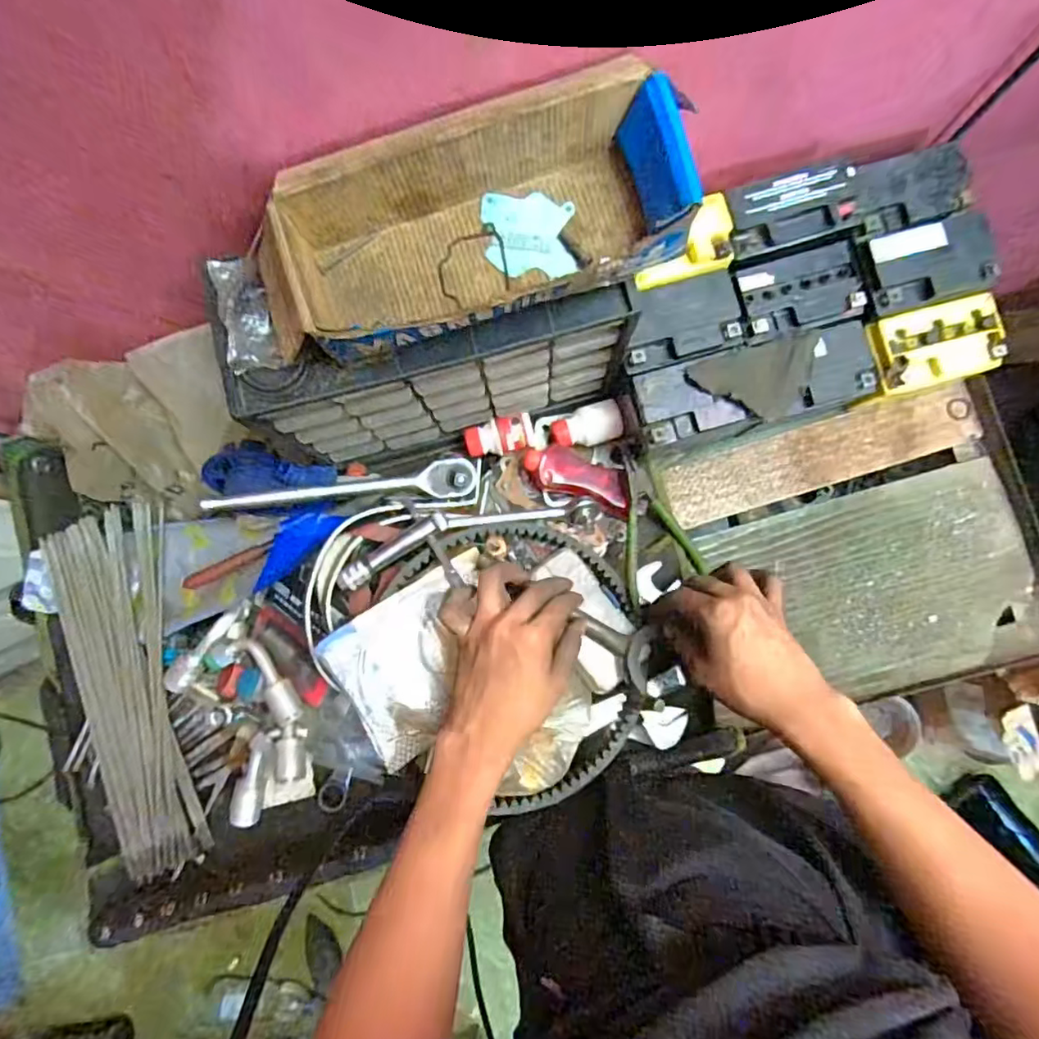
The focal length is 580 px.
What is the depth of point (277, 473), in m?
0.521
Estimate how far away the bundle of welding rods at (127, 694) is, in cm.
56.8
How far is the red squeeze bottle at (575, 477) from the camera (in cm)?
57.9
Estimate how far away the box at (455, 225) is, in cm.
38.2
